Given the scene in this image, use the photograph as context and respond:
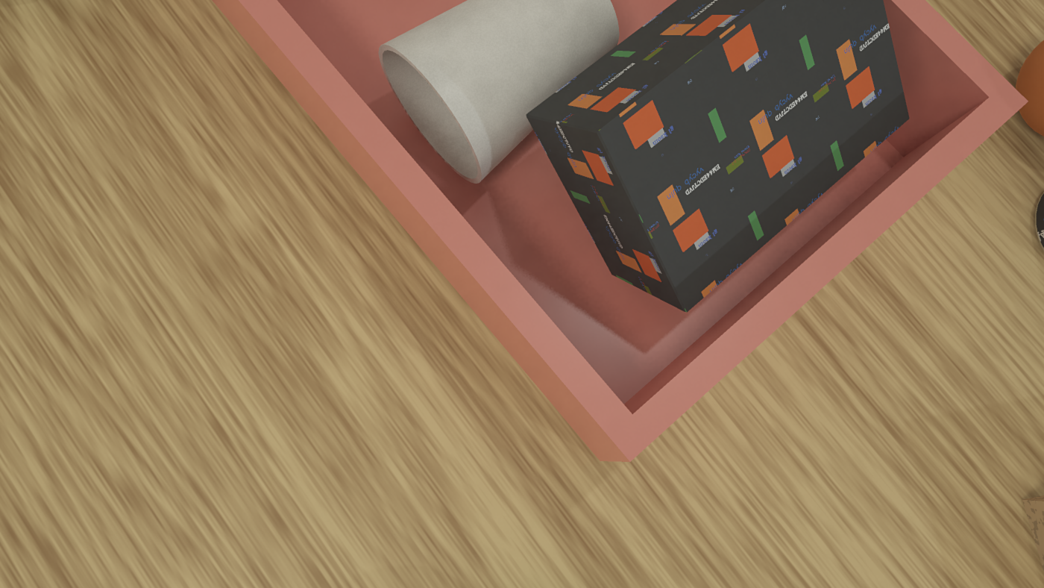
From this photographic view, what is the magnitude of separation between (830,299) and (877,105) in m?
0.105

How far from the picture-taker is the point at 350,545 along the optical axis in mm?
360

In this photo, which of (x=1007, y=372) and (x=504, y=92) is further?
(x=1007, y=372)

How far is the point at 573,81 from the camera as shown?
0.344 m

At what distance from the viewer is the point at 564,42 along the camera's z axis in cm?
35.0

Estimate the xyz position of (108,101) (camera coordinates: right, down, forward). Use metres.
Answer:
(-0.226, -0.105, 0.402)

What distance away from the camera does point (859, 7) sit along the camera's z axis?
334mm

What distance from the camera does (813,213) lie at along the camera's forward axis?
16.14 inches

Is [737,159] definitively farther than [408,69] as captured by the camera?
No

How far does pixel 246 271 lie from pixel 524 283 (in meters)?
0.146

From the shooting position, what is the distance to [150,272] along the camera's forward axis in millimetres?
383

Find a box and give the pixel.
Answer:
(719, 131)

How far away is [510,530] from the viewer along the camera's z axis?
366mm

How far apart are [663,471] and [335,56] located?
28.8 cm

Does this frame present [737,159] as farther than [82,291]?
No

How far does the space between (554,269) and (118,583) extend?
262mm

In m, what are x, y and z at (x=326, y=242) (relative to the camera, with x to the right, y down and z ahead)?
(-0.104, -0.028, 0.392)

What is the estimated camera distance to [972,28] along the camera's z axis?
0.446 meters
